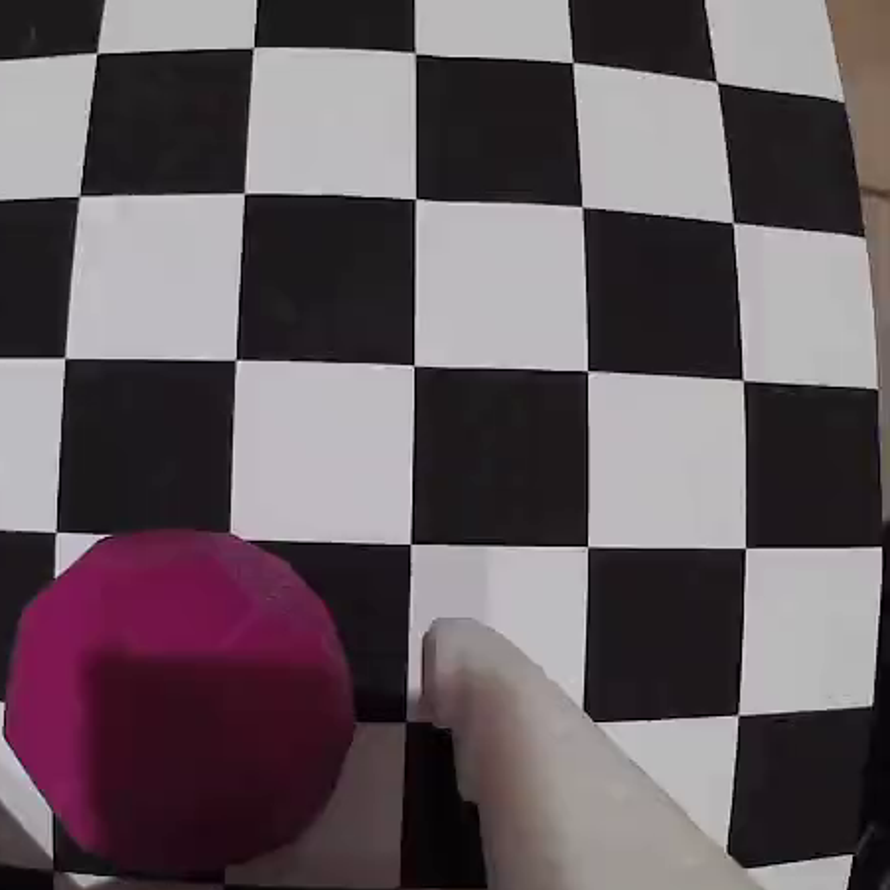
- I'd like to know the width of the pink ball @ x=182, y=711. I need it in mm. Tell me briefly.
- That'd be about 34 mm.
